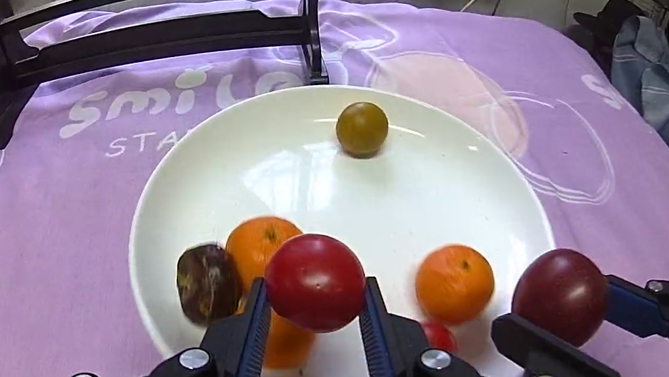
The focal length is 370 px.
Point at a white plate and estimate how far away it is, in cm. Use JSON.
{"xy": [495, 186], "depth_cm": 24.9}
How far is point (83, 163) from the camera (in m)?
0.27
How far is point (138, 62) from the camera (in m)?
0.36
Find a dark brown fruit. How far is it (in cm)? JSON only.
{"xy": [208, 282], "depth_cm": 16.8}
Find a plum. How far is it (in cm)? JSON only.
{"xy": [560, 296], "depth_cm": 10.4}
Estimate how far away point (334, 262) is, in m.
0.11
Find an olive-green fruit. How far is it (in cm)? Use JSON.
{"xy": [362, 129], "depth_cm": 26.3}
